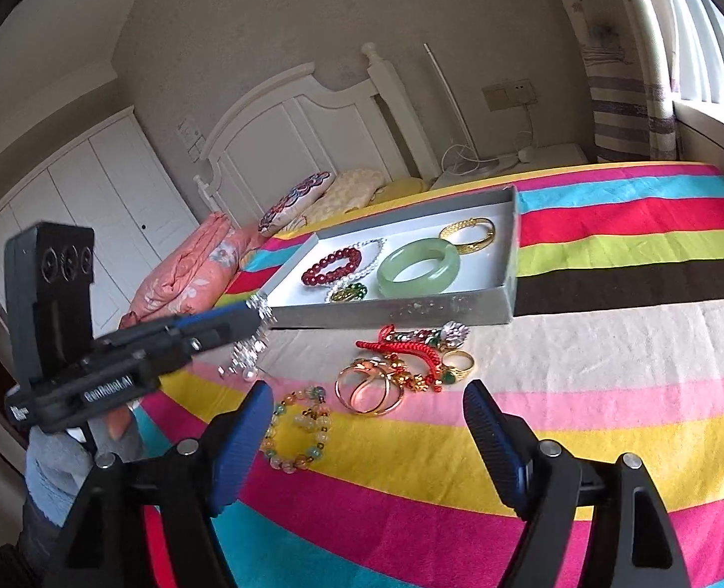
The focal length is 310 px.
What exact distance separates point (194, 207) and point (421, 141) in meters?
1.926

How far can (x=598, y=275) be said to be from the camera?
177mm

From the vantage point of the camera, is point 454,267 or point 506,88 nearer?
point 454,267

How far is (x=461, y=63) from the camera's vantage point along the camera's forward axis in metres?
0.781

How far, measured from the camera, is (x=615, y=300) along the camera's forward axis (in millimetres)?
154

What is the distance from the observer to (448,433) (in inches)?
5.95

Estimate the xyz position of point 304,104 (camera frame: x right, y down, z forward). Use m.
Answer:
(-0.248, -0.810, 1.116)

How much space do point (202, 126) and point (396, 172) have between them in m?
1.303

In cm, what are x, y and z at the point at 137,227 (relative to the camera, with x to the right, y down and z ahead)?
(-168.0, -52.1, 182.1)

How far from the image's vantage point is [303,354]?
27.5 centimetres

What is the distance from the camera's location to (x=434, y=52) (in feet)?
2.595

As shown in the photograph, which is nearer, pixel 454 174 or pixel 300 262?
pixel 300 262

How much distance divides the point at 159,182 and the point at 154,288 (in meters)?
1.414

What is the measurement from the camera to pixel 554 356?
6.03 inches

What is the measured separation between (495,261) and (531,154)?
0.780 metres

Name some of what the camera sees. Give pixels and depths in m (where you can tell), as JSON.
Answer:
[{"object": "gold ring", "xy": [459, 361]}, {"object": "pastel bead bracelet", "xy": [297, 430]}, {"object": "gold openwork bangle", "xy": [369, 390]}, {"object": "folded pink quilt", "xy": [184, 273], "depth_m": 1.093}, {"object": "shallow grey tray", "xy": [399, 310], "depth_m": 0.227}]

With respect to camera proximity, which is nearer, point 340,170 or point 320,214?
point 320,214

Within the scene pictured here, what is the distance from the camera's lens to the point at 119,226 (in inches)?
66.98
